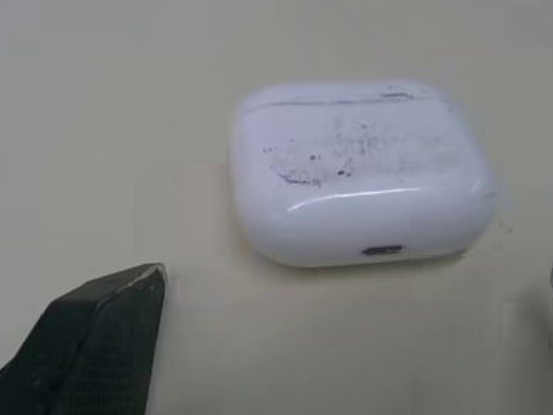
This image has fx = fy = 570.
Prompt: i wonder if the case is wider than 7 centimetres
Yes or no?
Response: no

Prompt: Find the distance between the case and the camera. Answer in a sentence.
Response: It's roughly 10.2 centimetres from the lens.

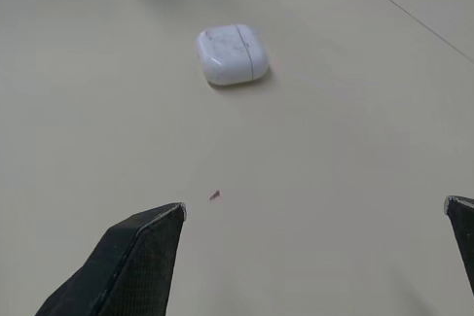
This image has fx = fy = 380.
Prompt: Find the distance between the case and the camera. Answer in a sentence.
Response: It's roughly 24.5 centimetres from the lens.

